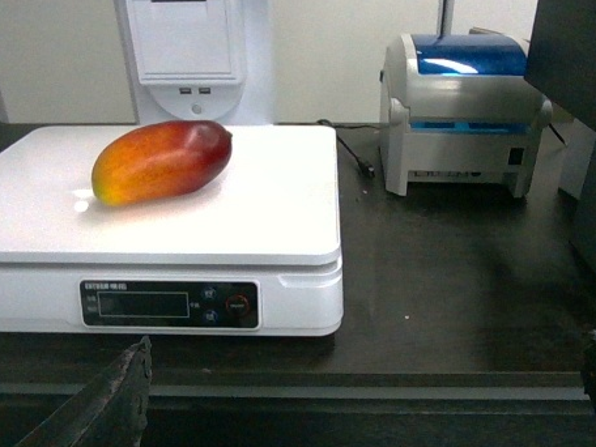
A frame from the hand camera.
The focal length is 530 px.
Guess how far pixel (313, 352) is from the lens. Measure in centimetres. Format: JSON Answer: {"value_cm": 40.8}
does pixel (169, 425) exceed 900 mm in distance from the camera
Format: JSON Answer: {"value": false}
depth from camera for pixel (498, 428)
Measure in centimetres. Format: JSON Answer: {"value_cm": 41.1}
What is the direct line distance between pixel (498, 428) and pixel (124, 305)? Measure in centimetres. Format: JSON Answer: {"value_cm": 30.6}
